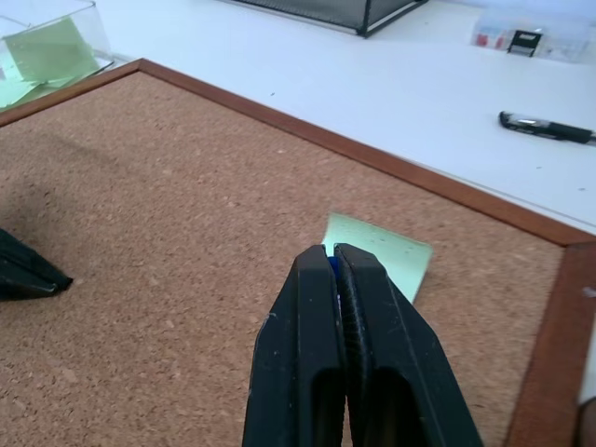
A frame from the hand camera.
If I'm looking through this camera, how far away is pixel (175, 203)? Round it. Write numbers in words.
twenty-one centimetres
If I'm looking through this camera, how far away is pixel (400, 196)? Round it. Write numbers in words.
twenty-two centimetres
please estimate depth for pixel (538, 174)
Round it. Write numbers in words.
twenty-five centimetres
